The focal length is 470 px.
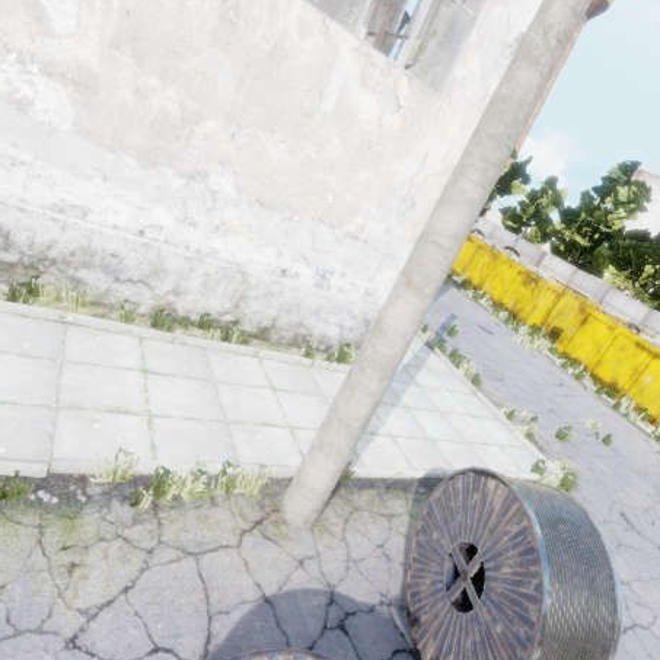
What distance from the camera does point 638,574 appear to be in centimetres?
730

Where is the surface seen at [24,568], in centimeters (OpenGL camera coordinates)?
(-247, -196, -399)

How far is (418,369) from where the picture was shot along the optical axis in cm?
1171

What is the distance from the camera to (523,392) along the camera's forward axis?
539 inches

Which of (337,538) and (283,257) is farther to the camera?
(283,257)

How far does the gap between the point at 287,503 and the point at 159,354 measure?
343cm

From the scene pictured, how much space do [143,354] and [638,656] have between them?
8221 millimetres

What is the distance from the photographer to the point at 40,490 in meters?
4.70

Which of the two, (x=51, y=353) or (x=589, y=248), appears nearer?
(x=51, y=353)

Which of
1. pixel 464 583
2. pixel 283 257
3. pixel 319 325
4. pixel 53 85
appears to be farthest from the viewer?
pixel 319 325

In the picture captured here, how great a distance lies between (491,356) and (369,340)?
40.3 ft

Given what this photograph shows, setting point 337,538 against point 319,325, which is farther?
point 319,325

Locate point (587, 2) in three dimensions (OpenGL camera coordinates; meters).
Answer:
(2.02, 2.55, -3.60)

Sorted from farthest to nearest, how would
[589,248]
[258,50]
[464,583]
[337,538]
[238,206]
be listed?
[589,248]
[238,206]
[258,50]
[337,538]
[464,583]

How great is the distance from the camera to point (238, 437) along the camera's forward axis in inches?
257

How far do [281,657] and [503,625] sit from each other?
1837 mm

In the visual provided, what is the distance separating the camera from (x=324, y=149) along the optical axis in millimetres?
8080

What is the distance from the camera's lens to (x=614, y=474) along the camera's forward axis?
10869 mm

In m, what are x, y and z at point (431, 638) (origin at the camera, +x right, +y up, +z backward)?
(1.01, -3.06, -4.34)

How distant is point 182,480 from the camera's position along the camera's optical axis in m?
5.15

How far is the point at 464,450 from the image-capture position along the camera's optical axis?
8779mm

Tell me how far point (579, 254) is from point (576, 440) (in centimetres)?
2566

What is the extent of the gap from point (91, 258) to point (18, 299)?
1.13 metres
